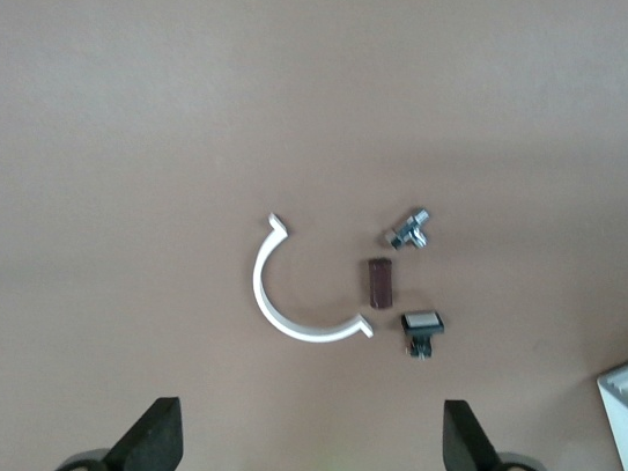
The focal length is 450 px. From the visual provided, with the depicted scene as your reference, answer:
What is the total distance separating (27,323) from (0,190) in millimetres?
171

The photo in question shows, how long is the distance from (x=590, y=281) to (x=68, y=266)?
2.239ft

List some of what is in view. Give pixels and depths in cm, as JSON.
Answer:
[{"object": "table", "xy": [315, 448], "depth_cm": 64.6}]

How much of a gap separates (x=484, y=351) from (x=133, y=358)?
480 mm

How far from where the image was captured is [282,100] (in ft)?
1.711

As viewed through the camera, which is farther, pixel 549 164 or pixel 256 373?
pixel 256 373

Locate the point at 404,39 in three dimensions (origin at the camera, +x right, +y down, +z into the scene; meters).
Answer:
(0.102, -0.219, 0.506)

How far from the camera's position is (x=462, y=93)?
52.2cm

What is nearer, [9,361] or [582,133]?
[582,133]

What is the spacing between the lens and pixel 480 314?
0.595m

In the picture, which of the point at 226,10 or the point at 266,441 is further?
the point at 266,441

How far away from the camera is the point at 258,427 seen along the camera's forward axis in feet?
2.083

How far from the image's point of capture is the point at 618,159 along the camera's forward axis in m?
0.544

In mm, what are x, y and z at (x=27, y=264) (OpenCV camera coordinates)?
(-353, 36, 568)

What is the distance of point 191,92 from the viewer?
1.701ft

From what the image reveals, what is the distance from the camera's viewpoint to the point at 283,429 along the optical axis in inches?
25.08

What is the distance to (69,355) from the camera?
60.1 centimetres

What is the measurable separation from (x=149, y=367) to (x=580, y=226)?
60.1 cm
